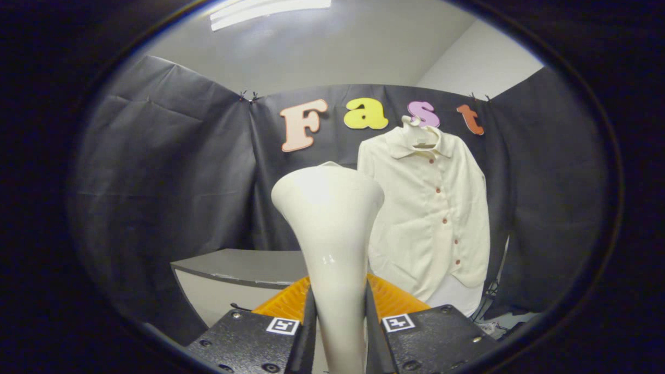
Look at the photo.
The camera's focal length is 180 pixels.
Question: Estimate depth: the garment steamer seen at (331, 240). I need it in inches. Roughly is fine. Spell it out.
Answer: Four inches

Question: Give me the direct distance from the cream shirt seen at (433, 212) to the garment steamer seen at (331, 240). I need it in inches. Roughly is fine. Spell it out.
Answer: Sixteen inches

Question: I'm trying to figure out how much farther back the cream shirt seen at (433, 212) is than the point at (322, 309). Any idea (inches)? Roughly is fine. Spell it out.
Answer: Thirteen inches

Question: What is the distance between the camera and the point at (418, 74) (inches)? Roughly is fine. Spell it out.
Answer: Sixty-nine inches

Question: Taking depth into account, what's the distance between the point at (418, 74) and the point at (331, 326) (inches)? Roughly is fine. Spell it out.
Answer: One hundred eight inches

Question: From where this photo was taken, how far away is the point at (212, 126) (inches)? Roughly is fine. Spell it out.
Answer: Twenty-eight inches

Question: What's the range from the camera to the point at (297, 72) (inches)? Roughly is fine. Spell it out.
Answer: Sixty-three inches

